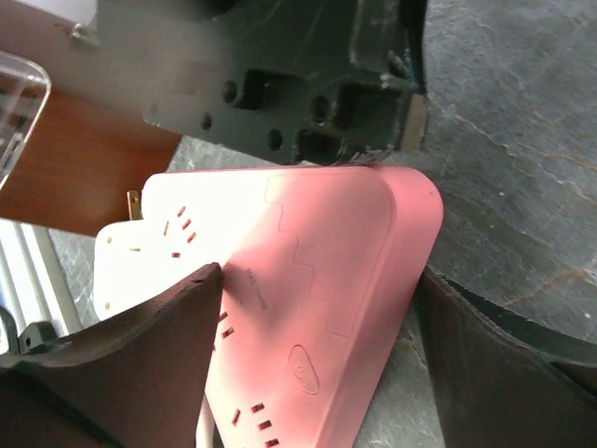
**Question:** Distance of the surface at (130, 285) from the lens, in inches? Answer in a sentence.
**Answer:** In this image, the depth of the surface at (130, 285) is roughly 8 inches.

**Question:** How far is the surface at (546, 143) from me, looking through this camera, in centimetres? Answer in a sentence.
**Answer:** The depth of the surface at (546, 143) is 13 centimetres.

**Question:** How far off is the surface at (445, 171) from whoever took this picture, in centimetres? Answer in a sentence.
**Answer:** Along the camera's viewing axis, the surface at (445, 171) is 15 centimetres out.

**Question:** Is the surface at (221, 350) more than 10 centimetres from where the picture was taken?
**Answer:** Yes

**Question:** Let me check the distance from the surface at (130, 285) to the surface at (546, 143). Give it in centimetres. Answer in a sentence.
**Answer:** Going straight from the surface at (130, 285) to the surface at (546, 143) covers 19 centimetres.

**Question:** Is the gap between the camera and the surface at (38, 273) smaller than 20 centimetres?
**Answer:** No

